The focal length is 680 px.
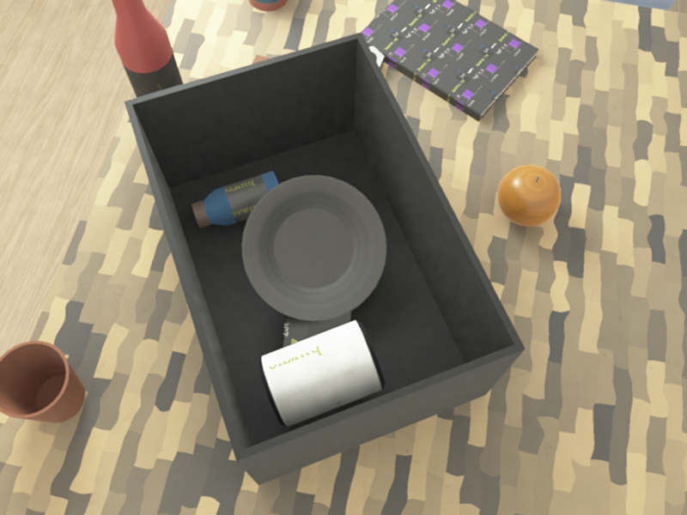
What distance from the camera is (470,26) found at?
0.938 m

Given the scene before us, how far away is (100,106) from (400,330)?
143.5cm

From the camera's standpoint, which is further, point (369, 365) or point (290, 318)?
point (290, 318)

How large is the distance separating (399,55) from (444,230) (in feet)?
1.160

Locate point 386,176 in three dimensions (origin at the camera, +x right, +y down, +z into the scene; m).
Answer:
(0.050, -0.096, 0.803)

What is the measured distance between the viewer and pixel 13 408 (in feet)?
2.199

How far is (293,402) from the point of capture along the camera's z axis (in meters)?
0.642

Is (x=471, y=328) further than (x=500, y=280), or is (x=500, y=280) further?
(x=500, y=280)

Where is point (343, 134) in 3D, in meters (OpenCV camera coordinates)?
(-0.001, -0.159, 0.875)

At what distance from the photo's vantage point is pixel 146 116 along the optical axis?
0.710 meters

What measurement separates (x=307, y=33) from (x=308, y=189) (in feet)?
1.049

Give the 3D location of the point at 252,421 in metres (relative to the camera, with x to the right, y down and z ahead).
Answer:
(-0.097, 0.175, 0.720)

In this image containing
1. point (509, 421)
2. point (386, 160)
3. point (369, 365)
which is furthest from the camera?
point (386, 160)

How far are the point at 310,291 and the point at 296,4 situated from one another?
45.9 cm

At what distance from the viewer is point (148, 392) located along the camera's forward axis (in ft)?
2.410

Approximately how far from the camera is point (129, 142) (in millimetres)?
870

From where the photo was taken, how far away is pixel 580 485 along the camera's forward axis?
2.292 ft

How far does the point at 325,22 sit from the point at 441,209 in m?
0.437

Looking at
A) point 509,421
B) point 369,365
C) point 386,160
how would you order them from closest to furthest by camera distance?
1. point 369,365
2. point 509,421
3. point 386,160

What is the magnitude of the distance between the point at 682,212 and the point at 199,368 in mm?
610

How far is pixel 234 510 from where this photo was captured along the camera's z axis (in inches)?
26.98

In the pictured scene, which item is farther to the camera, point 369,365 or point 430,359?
point 430,359

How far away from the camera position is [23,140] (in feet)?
6.017
